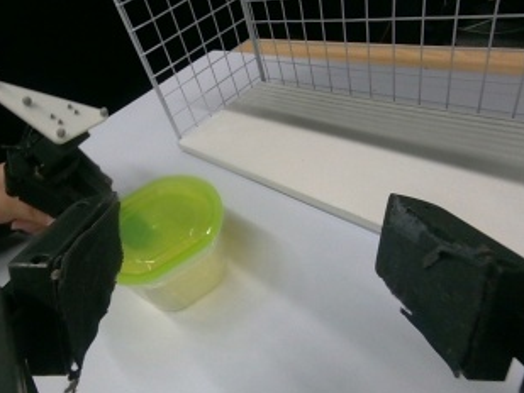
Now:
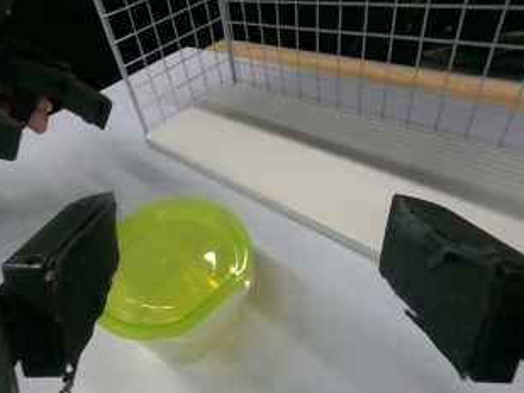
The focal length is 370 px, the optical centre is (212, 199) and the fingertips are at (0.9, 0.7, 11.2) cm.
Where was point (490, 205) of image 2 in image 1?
out of view
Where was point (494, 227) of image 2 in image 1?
out of view
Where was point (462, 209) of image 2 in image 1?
[505, 191]
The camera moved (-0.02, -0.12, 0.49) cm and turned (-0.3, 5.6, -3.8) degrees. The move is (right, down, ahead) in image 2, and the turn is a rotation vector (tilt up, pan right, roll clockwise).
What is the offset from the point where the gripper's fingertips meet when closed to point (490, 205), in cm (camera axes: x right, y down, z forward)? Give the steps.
In image 1: out of view, so can't triangulate
Depth by eye ≈ 26.0 cm
Right of the camera ≈ 19.8 cm
Down from the camera ≈ 0.5 cm
Offset = (right, down, depth) - fingertips = (19.8, 0.5, 26.0) - (0.9, 0.7, 11.2) = (18.9, -0.2, 14.8) cm
Between the fingers? no
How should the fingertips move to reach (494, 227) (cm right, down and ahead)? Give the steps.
In image 1: out of view, so can't triangulate
Depth by eye ≈ 24.6 cm
Right of the camera ≈ 18.9 cm
Down from the camera ≈ 1.9 cm
Offset = (right, down, depth) - fingertips = (18.9, 1.9, 24.6) - (0.9, 0.7, 11.2) = (18.0, 1.2, 13.4) cm
Between the fingers? no
